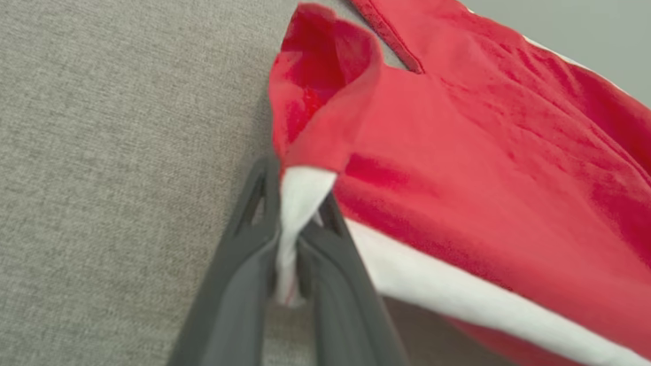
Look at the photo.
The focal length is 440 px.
(1) Determine whether point column 494, row 130 is positioned at a distance of less than 13 cm from the camera. (Y/N)
Solution: N.
(2) Distance from camera to point column 79, row 330: does it exceed 20 cm? (Y/N)
Solution: N.
(3) What's the z-distance of point column 166, row 18 from the camera? I need it in centimetres.
Solution: 18.7 cm.
(4) Compare the depth of point column 162, row 188 and point column 19, row 214; which is closer to the camera?
Solution: Point column 19, row 214.
